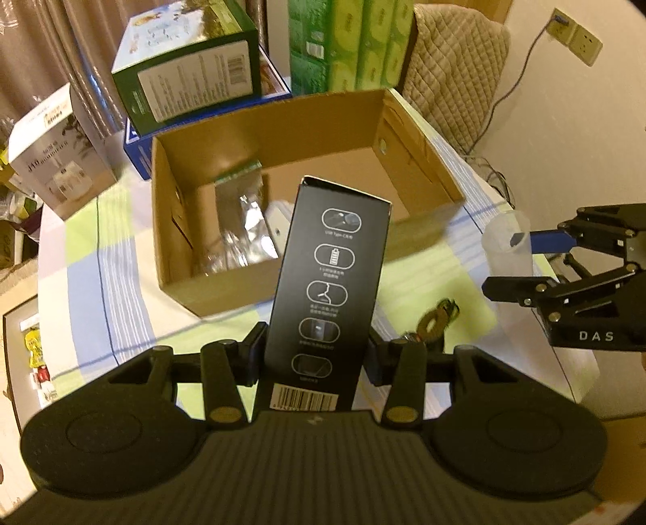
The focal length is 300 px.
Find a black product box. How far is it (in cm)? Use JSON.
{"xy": [328, 281], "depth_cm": 12.3}
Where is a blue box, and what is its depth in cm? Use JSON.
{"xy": [137, 148], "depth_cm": 38.6}
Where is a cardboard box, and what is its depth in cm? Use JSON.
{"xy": [185, 57], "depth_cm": 29.8}
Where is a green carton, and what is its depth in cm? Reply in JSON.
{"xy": [378, 11], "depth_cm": 36.4}
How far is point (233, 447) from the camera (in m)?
0.05
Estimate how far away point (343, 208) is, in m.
0.13
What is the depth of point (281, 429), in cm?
5.5
